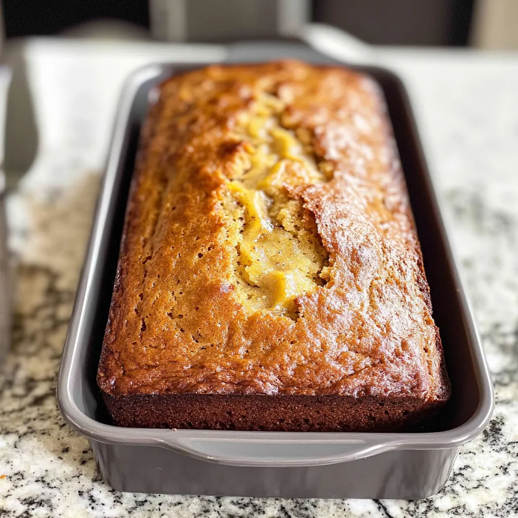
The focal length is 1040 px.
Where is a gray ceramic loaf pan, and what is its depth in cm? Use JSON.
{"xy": [272, 448], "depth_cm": 33.0}
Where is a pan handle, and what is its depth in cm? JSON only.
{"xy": [278, 449], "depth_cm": 33.0}
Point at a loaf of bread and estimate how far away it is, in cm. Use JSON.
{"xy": [271, 263], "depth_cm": 38.0}
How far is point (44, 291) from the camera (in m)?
0.455
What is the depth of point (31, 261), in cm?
46.8
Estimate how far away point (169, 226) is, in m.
0.399
